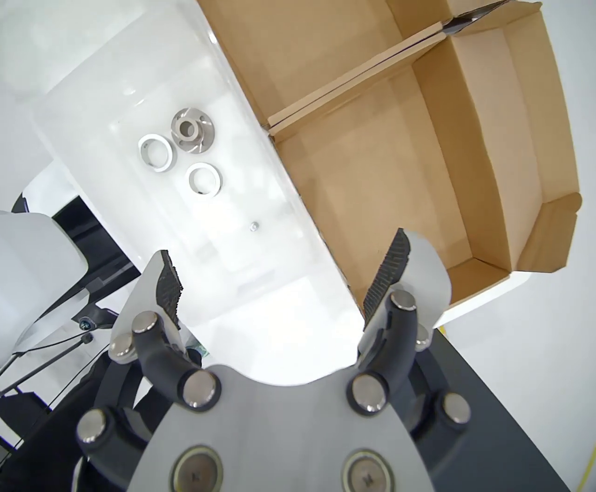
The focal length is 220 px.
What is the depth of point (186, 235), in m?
0.346
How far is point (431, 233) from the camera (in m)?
0.337
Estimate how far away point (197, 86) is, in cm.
27.9
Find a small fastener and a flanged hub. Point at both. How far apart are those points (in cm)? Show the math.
Small fastener: pixel (254, 226), depth ≈ 33.8 cm
Flanged hub: pixel (190, 131), depth ≈ 28.6 cm
Difference across the image ≈ 14.2 cm
Depth difference = 33.8 - 28.6 = 5.2 cm
Distance = √(difference across the image² + depth difference²) = √(14.2² + 5.2²) = 15.1 cm
